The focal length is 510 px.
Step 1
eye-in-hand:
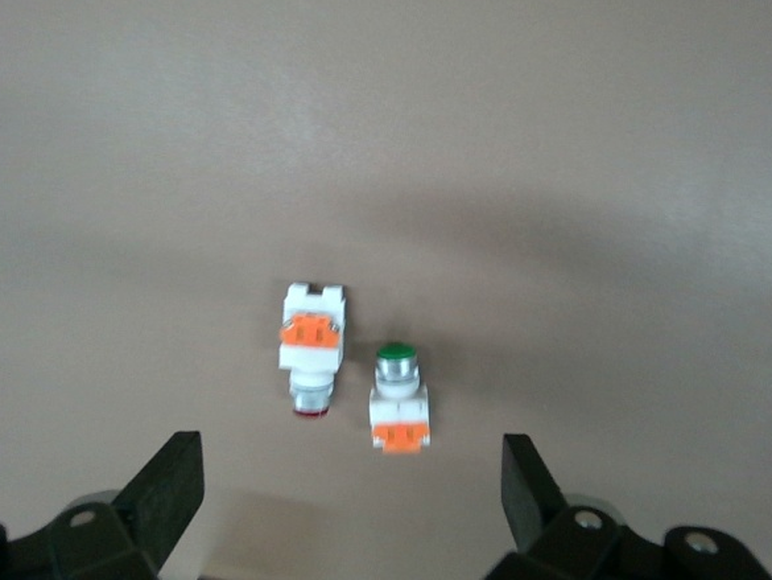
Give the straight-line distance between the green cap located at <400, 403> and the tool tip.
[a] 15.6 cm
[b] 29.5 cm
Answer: [a] 15.6 cm
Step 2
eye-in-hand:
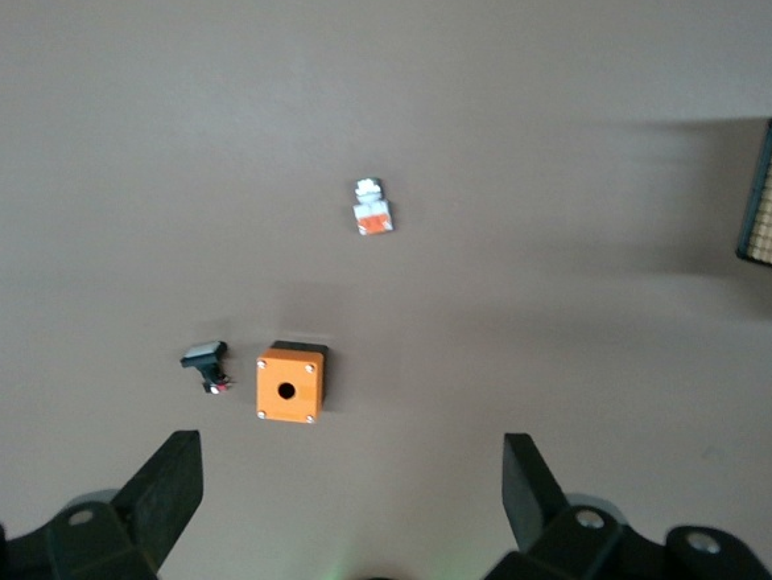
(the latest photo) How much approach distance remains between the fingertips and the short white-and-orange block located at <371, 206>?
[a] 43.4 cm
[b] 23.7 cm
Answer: [a] 43.4 cm
